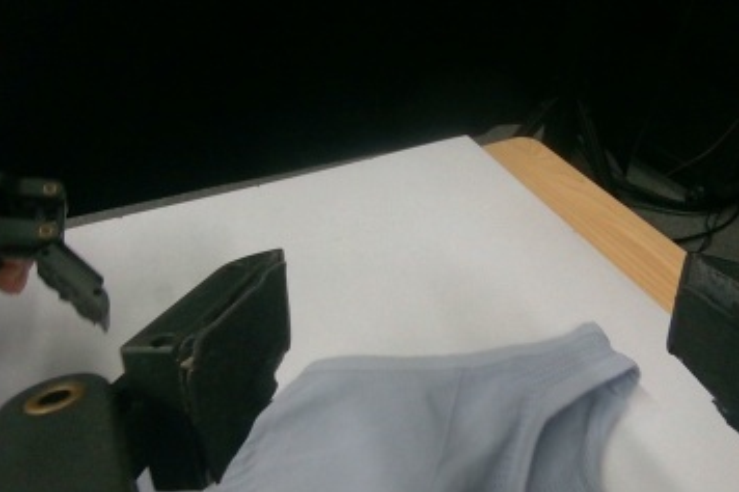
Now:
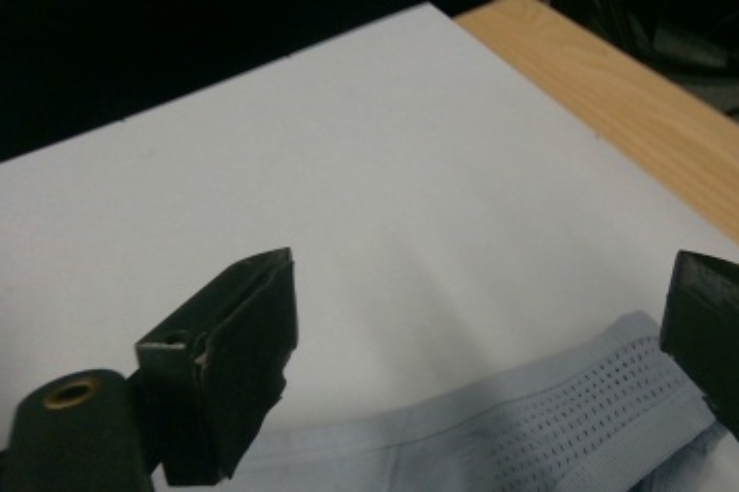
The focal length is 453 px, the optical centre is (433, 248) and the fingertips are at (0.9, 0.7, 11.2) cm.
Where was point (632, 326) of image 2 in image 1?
[583, 330]
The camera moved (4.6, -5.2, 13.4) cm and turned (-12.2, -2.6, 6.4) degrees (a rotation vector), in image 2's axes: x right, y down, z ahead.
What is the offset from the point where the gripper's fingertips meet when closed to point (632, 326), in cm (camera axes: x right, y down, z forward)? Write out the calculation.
Match in image 1: (583, 330)
Lens distortion: small
Without the rotation = (583, 330) rotated by (12.2, 2.6, -6.4) degrees = (607, 215)
Shift in y = 215 − 326 = -111 px
Pixels from centre = 215 − 248 = -33 px
Depth = (focal length × move down − pixels from centre × move ahead) ÷ shift = (453 × (-5.2) − (-33) × 13.4) ÷ (-111) = (-2355.6 − (-442.2)) ÷ (-111) = -1913.4 ÷ (-111) = 17.2 cm
Right of the camera = (x − centre x) × depth ÷ focal length = (632 − 433) × 17.2 ÷ 453 = 7.6 cm
Down from the camera = (y − centre y) × depth ÷ focal length = (326 − 248) × 17.2 ÷ 453 = 3.0 cm
From the fingertips = (right, down, depth) − fingertips = (7.6, 3.0, 17.2) − (0.9, 0.7, 11.2) = (6.7, 2.3, 6.0) cm
Between the fingers? no
